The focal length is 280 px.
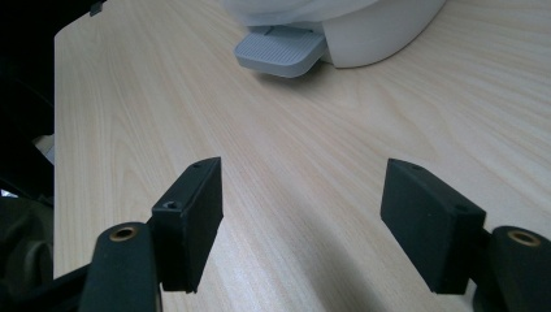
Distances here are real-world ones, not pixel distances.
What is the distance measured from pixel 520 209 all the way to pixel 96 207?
26.1 centimetres

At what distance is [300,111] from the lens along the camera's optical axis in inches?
7.82

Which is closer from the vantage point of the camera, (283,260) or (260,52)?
(283,260)

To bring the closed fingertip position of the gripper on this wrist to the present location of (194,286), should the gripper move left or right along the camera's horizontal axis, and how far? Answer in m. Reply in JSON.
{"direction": "left", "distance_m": 0.030}

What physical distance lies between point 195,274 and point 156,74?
27.1 cm

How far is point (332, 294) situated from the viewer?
0.425ft

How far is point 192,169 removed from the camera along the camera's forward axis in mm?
90

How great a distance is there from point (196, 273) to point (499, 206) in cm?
13.3

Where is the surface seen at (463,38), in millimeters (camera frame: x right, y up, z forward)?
(126, 78, 187)

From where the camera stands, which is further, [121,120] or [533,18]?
[121,120]

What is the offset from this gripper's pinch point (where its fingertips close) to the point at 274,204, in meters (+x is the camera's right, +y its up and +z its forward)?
(-0.009, -0.022, 0.053)

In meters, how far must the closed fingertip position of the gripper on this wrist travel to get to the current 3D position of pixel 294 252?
0.06

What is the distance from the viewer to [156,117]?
9.95 inches

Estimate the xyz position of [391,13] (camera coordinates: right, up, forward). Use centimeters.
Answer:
(7.0, 8.6, 16.9)

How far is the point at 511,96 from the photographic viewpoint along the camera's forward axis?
0.15 m

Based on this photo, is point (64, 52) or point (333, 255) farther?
point (64, 52)

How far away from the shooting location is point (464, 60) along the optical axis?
17.7 cm

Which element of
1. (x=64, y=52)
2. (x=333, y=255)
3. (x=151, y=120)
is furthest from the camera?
(x=64, y=52)

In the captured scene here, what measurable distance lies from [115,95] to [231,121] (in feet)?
0.55

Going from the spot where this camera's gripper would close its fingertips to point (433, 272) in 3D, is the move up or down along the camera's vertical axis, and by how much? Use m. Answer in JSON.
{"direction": "down", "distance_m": 0.024}

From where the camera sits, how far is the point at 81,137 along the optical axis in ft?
0.91

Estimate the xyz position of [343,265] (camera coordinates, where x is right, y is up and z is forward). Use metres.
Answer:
(0.033, -0.053, 0.135)

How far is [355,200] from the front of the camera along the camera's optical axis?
0.15 m

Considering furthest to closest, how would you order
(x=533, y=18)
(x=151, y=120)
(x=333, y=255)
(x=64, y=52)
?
(x=64, y=52)
(x=151, y=120)
(x=533, y=18)
(x=333, y=255)

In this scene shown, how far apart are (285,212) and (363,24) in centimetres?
12.2

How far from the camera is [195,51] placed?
294mm

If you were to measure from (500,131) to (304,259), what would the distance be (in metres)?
0.12
